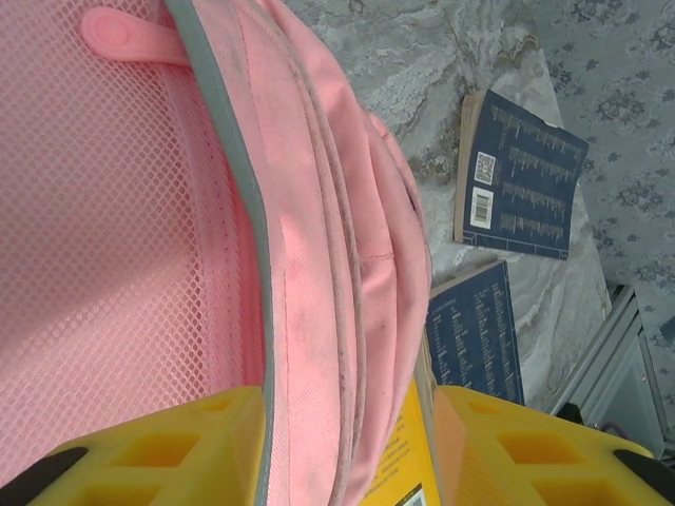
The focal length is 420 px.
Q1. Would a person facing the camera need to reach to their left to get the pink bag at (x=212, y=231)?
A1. No

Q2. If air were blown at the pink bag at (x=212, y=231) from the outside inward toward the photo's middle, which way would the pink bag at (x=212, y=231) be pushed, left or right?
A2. Right

